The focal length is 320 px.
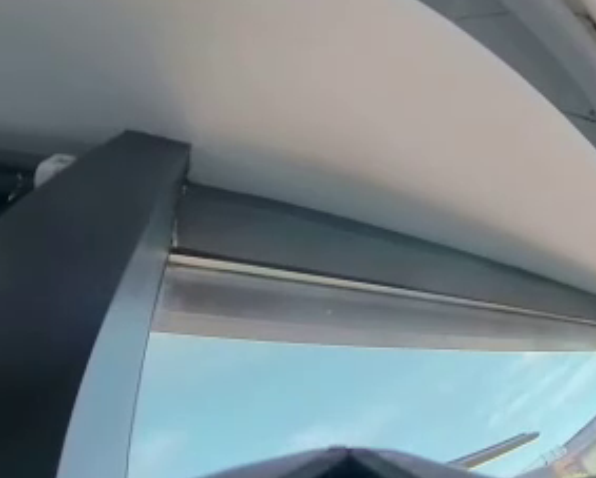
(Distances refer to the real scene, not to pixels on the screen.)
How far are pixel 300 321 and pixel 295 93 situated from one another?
302 millimetres

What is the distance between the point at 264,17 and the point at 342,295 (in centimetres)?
35.5

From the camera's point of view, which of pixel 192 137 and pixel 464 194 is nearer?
pixel 192 137

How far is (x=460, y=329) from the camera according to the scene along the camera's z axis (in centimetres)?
55.7

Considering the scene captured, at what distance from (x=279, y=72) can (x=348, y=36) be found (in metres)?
0.088

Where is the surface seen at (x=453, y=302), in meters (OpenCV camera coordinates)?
(0.272, 0.106, 0.505)

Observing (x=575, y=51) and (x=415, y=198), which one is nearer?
(x=415, y=198)

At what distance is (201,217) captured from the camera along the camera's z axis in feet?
1.200

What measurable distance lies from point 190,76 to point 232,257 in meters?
0.208

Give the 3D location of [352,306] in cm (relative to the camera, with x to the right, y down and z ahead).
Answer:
(8.1, 10.1, 46.3)

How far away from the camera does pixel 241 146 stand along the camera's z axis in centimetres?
38.0

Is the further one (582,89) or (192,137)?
(582,89)

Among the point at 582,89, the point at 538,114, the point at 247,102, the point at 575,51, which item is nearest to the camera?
the point at 247,102

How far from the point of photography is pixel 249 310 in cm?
42.8

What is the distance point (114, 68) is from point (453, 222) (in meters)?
0.509

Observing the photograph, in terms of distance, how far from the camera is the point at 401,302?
18.57 inches

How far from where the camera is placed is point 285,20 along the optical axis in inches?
12.62

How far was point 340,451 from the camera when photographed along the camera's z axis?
89 millimetres

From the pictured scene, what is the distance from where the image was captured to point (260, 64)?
0.339m

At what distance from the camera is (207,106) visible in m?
0.351

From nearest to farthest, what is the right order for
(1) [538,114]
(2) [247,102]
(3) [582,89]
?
(2) [247,102] → (1) [538,114] → (3) [582,89]

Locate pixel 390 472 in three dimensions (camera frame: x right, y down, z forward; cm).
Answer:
(2.5, 6.7, 7.3)

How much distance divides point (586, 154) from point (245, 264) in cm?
64.4
